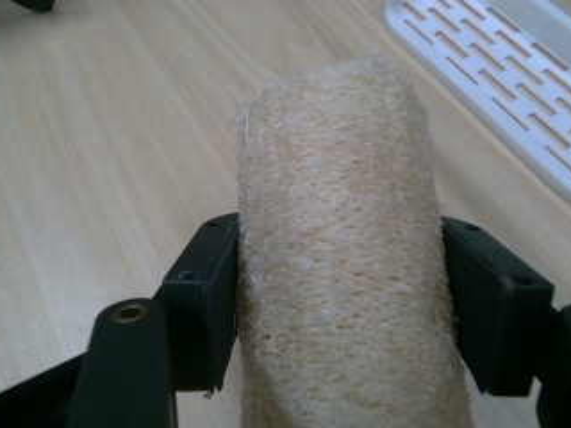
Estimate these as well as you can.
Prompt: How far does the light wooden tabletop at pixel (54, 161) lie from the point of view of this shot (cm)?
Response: 16.6 centimetres

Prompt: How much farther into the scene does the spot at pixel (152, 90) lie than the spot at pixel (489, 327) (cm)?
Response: 11.5 centimetres

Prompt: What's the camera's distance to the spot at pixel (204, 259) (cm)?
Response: 7.6 centimetres

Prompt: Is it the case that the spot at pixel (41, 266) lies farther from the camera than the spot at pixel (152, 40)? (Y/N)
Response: N

